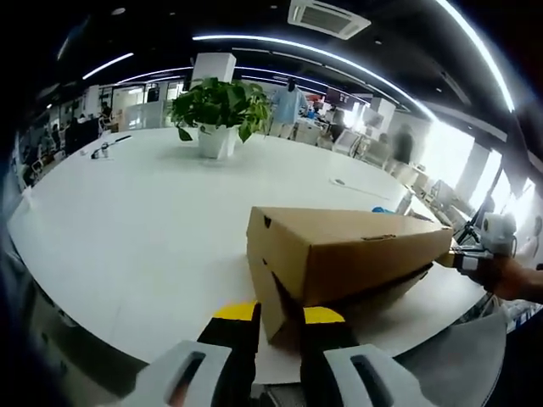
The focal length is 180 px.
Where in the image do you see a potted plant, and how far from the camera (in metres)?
(215, 114), 0.437 metres

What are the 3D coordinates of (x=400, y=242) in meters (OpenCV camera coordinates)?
(0.101, 0.017, 0.125)

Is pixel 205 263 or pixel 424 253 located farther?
pixel 205 263

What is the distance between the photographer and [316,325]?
0.260 ft

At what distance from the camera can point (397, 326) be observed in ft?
0.71

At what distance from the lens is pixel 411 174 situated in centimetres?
342.8

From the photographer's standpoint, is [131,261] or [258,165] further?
[258,165]

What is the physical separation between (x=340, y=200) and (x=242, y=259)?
0.37m

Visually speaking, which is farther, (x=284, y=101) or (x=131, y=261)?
(x=284, y=101)

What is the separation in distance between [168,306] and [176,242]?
117mm

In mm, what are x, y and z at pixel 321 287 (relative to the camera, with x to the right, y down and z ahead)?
(26, 40, 102)

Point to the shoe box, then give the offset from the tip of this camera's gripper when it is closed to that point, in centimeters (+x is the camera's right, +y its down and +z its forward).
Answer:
[338, 259], offset (3.8, -2.8, -2.3)

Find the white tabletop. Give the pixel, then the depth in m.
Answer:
[136,221], 0.273 m

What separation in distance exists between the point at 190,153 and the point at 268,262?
0.62 metres

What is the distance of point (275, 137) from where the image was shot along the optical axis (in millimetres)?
1043

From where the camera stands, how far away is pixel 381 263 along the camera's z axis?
119 millimetres

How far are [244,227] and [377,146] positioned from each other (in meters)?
3.34

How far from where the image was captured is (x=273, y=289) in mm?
140

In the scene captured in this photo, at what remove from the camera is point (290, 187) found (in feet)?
1.69

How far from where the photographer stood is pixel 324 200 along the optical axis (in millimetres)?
500
